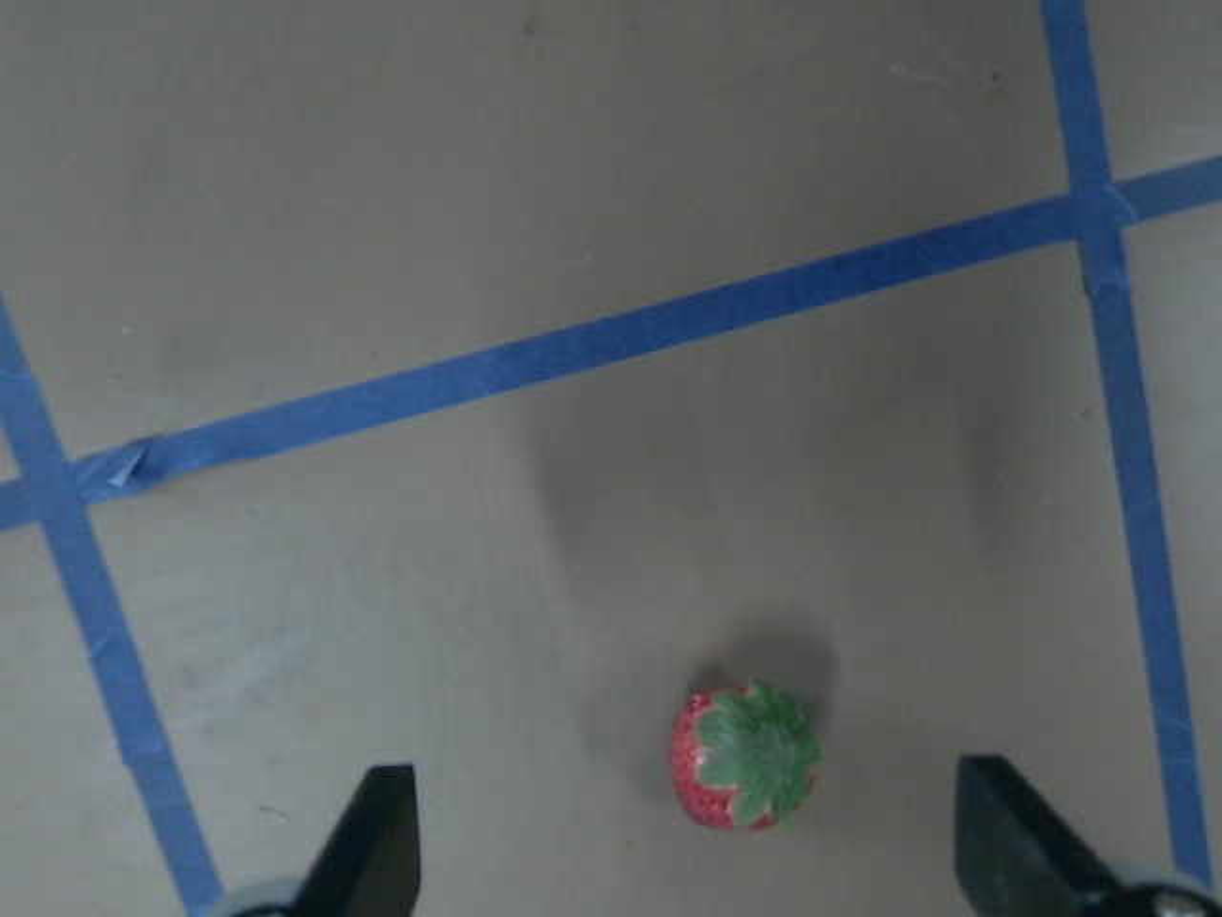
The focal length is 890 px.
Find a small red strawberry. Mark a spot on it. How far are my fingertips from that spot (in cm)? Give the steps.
Where the fingertips would meet: at (680, 781), depth ~ 16.0 cm
Small red strawberry: at (745, 746), depth ~ 18.4 cm
Ahead = object depth - fingertip depth = 18.4 - 16.0 = 2.4 cm
Right of the fingertips ~ 1.5 cm
Down from the fingertips ~ 0.1 cm
Total distance = sqrt(ahead**2 + right**2 + down**2) = sqrt(2.4**2 + 1.5**2 + 0.1**2) = 2.8 cm
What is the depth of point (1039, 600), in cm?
21.3
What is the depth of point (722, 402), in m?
0.198
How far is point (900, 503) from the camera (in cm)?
20.6
